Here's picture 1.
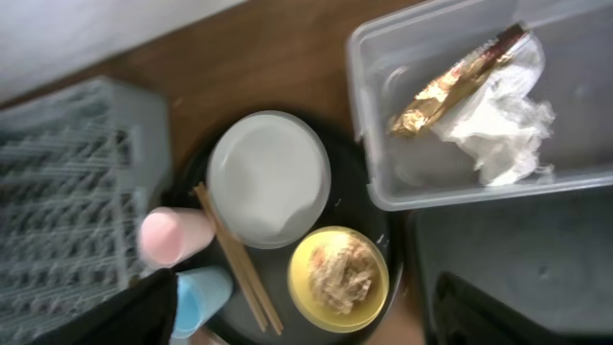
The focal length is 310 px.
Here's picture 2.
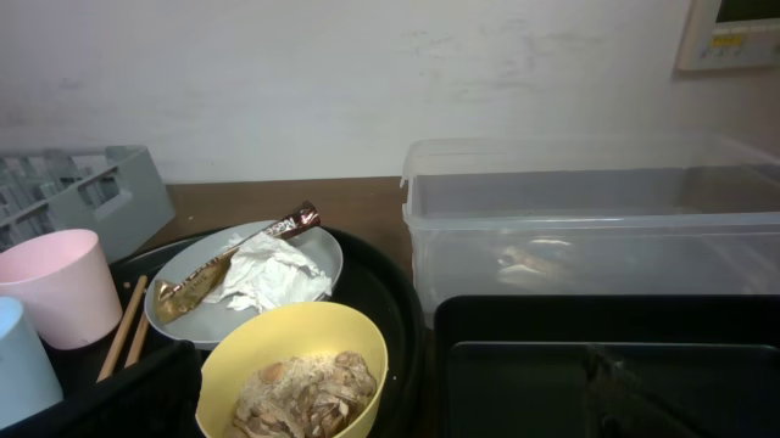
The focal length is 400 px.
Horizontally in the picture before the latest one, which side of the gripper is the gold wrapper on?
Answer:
Right.
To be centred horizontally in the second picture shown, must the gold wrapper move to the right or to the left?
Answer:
Right.
